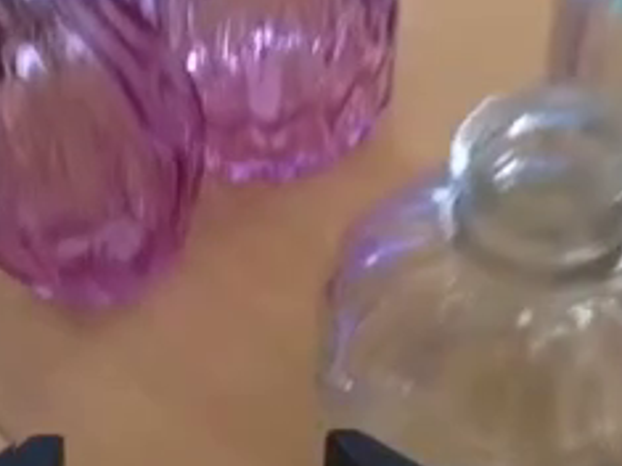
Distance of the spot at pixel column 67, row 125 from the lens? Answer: 16.5 cm
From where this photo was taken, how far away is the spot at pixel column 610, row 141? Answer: 12.9 cm
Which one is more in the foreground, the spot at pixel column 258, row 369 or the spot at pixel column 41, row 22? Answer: The spot at pixel column 41, row 22
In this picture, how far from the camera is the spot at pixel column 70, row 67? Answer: 16.1 cm
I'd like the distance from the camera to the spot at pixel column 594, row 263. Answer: 12.4 cm
